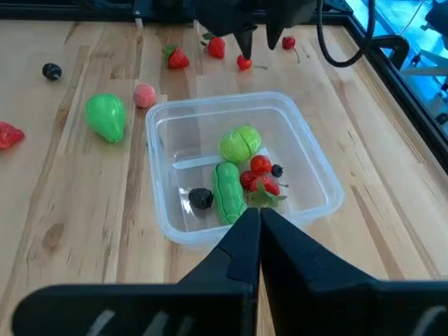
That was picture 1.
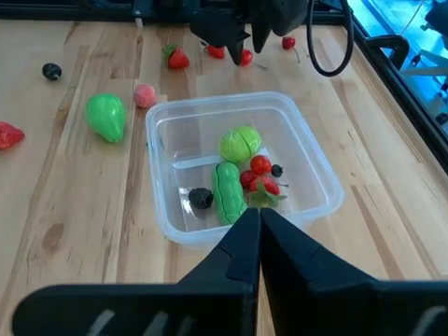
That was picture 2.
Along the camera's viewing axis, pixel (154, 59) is 51 centimeters out.
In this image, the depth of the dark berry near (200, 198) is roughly 32 centimeters.
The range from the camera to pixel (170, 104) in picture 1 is 34 centimeters.
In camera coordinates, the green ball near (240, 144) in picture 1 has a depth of 36 centimeters.
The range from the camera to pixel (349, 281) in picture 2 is 6 centimeters.
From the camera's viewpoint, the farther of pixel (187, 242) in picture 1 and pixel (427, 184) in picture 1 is pixel (427, 184) in picture 1.
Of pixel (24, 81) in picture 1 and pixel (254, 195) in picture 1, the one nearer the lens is pixel (254, 195) in picture 1.
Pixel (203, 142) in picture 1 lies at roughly 39 centimeters from the camera.
